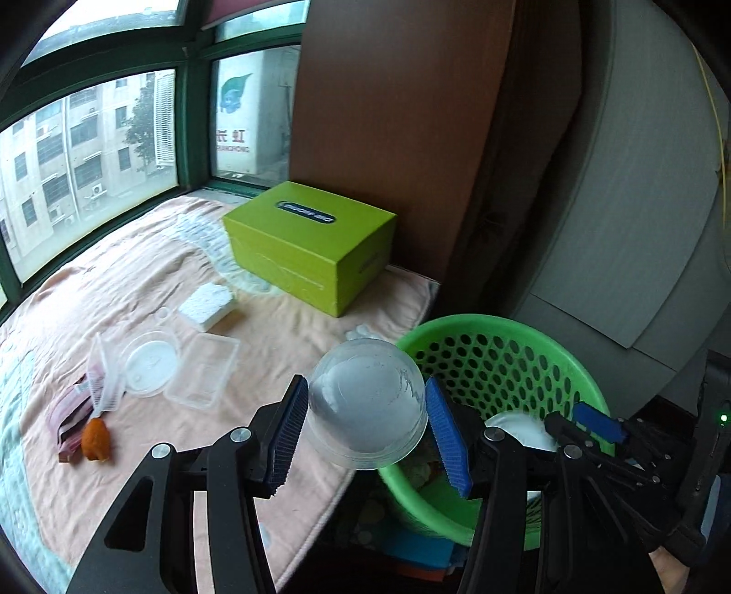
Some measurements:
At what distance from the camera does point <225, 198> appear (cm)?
61.5 cm
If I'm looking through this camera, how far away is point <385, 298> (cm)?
38.0 cm
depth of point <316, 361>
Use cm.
29.3 cm
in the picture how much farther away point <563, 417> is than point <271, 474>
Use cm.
9.5 cm
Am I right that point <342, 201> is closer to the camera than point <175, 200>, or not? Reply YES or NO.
YES
